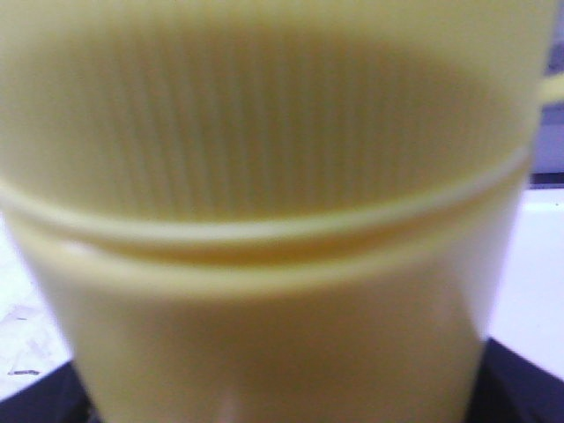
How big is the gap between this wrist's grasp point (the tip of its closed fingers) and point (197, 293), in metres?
0.049

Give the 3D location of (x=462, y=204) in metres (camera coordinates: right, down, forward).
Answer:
(0.092, 0.001, 0.221)

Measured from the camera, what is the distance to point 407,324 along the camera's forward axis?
0.090 metres

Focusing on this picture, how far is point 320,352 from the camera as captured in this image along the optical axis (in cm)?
11.2

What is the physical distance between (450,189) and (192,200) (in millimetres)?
127

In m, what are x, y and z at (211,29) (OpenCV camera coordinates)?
(-0.025, -0.063, 0.159)

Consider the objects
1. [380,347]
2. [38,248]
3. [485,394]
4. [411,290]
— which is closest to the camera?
[485,394]

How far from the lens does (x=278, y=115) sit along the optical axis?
0.572ft

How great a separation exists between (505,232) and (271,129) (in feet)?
0.493

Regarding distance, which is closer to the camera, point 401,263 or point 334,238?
point 401,263

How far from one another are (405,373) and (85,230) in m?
0.195

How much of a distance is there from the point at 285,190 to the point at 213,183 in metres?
0.032

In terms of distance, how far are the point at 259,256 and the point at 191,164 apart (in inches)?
1.99

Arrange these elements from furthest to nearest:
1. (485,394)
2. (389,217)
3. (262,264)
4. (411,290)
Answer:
(389,217) > (262,264) > (411,290) > (485,394)

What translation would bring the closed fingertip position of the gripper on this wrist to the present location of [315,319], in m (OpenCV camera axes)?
(0.007, 0.000, 0.000)

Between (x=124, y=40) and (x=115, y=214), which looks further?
(x=115, y=214)

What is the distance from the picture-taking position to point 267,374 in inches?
4.21

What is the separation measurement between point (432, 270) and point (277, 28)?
110mm

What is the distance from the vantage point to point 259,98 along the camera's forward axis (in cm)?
16.9

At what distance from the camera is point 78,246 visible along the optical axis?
231 millimetres

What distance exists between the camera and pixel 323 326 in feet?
0.381

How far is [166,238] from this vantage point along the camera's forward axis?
20.7cm

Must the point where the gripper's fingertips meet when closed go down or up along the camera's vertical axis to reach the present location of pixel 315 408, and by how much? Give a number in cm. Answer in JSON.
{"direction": "down", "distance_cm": 1.9}

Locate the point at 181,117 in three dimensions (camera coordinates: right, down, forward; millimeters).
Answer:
(-40, -34, 179)

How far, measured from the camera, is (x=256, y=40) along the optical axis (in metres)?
0.159

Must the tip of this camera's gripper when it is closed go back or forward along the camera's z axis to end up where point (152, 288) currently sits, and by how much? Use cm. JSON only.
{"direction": "forward", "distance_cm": 3.9}

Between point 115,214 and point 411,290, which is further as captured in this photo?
point 115,214
